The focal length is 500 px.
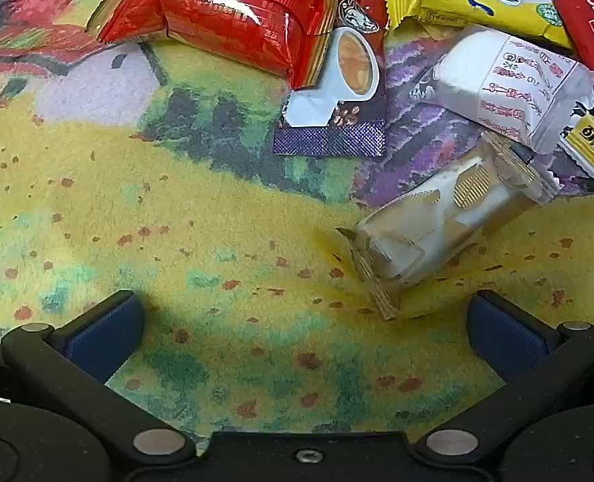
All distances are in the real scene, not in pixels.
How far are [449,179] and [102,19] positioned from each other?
141mm

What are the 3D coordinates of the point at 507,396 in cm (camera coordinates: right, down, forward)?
(3.3, 2.6, 7.3)

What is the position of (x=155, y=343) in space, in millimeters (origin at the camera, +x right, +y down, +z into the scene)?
(-44, 33, 150)

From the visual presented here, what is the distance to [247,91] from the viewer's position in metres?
0.173

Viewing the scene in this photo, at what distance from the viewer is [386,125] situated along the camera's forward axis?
0.551 feet

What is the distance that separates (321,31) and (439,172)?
0.063m

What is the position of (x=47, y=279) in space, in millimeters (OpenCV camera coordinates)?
(-85, 15, 156)

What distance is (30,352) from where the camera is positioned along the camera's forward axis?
0.085 metres

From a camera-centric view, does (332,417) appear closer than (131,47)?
Yes

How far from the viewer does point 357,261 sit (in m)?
0.151

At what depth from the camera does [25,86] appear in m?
0.182

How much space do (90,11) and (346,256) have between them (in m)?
0.158

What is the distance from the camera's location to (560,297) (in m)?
0.151

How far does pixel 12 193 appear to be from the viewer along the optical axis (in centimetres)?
16.6

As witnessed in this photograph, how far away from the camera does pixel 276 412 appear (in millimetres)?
145

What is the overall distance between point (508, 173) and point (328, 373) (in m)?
0.086

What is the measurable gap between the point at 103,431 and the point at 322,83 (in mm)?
130

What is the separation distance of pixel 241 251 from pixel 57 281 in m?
0.065

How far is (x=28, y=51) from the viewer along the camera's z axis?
0.619 ft

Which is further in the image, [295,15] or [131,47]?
[131,47]

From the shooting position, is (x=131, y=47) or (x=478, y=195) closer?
(x=478, y=195)
